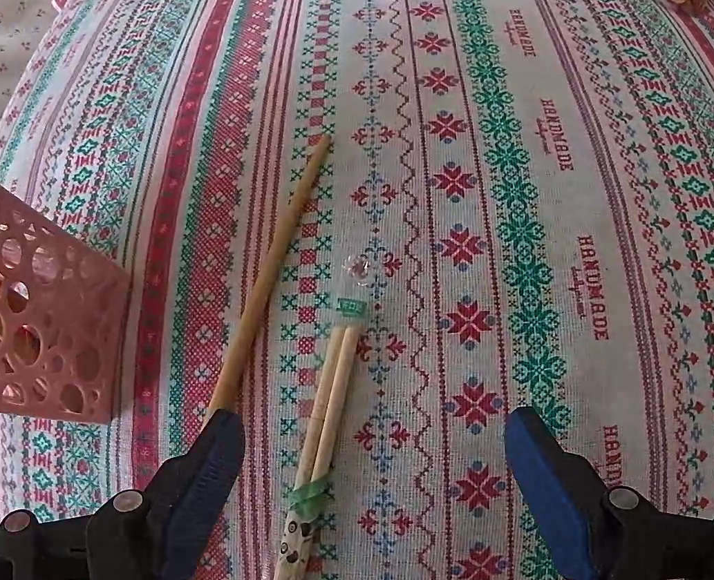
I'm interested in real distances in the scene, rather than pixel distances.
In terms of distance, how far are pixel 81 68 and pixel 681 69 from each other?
38.6 cm

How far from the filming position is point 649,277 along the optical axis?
13.6cm

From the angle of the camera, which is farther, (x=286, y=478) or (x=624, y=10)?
(x=624, y=10)

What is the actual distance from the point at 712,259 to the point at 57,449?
29.9 centimetres

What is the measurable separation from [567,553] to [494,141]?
0.495ft

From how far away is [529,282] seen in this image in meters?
0.14

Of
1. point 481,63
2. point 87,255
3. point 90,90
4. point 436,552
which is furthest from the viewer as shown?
point 90,90

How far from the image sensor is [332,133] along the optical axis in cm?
17.5

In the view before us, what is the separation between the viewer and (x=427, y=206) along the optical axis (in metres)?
0.16

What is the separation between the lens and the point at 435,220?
15.6cm

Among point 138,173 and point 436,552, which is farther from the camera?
point 138,173

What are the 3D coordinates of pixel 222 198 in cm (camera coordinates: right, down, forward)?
(-5.8, -3.9, 17.3)

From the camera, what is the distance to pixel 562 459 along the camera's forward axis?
0.276ft

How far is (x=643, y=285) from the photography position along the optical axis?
13.5cm

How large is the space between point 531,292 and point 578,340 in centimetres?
2.4

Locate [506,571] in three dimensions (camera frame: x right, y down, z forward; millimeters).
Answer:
(49, 93, 112)

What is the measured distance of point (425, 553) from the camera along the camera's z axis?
0.391 ft

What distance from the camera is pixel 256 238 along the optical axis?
164 mm

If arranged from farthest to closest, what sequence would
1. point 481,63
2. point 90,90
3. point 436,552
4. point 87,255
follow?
point 90,90 → point 481,63 → point 87,255 → point 436,552

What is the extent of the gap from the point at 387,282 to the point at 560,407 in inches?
2.93

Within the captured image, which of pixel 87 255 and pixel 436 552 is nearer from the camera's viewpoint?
pixel 436 552

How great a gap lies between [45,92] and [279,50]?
0.20m

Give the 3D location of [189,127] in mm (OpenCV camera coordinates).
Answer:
(-83, -81, 189)
